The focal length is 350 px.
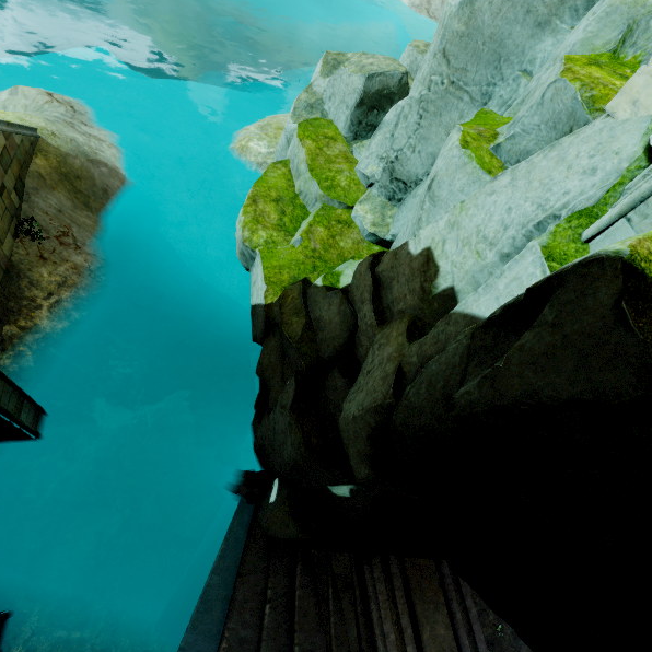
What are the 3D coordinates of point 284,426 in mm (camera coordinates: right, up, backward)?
(-666, -1610, -5654)

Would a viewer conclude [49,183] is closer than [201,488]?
No

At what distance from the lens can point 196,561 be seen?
23.0 feet

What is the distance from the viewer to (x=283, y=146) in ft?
35.4

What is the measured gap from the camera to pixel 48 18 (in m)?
25.9

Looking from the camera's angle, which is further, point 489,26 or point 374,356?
point 489,26

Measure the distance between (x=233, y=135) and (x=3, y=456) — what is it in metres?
12.7

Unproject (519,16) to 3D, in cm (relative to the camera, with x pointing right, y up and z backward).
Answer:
(311, 499, -565)

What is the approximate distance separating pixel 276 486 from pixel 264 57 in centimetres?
3158

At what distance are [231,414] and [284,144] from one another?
8.13 meters

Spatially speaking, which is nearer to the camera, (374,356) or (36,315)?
(374,356)

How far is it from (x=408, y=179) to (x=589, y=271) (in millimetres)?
7494

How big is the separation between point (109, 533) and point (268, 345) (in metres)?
4.89

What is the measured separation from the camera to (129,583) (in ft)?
21.8

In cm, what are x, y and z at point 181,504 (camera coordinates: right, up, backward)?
(-317, -390, -763)

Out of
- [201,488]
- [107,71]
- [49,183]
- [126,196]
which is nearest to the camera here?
[201,488]

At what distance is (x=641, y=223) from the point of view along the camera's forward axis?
2.16 m

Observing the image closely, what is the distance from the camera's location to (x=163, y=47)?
2725 cm

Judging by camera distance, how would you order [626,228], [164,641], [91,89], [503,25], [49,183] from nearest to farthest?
[626,228] < [503,25] < [164,641] < [49,183] < [91,89]

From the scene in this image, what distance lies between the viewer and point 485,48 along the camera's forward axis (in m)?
6.07

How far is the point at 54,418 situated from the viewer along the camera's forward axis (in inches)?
296

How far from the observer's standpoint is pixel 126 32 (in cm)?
2664

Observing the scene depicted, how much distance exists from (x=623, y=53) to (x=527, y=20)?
1.73m
